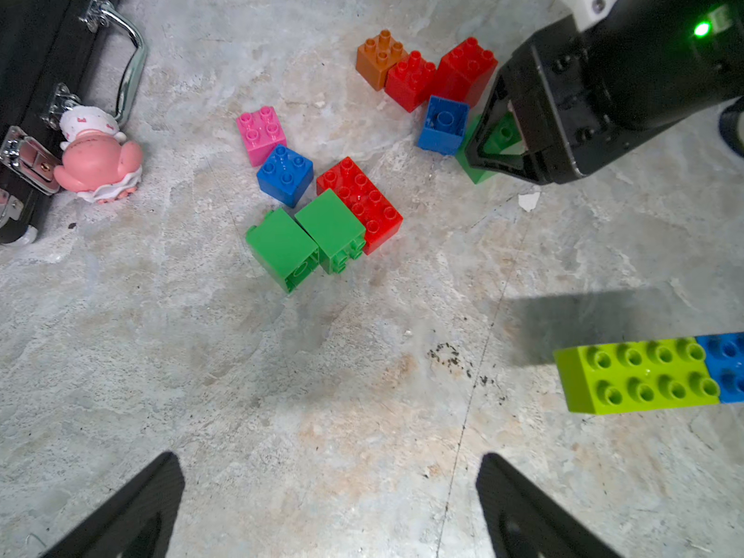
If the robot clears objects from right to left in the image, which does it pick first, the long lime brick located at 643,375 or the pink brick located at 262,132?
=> the long lime brick
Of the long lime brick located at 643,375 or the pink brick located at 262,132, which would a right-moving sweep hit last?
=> the long lime brick
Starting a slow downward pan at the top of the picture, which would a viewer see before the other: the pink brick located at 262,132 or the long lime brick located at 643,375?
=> the pink brick
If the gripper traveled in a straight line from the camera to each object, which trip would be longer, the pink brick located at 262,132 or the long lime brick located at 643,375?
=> the pink brick
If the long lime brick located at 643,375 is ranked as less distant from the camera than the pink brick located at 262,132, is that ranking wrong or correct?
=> correct
